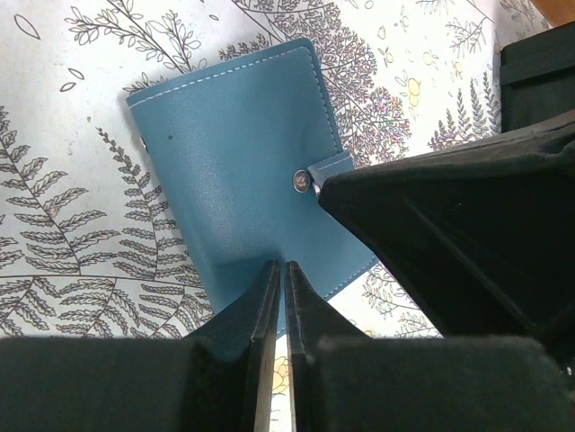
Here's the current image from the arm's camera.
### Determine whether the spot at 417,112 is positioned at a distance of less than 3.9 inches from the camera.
no

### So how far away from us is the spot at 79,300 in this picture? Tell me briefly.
5.0 inches.

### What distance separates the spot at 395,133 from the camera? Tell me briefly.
Close to 8.6 inches.

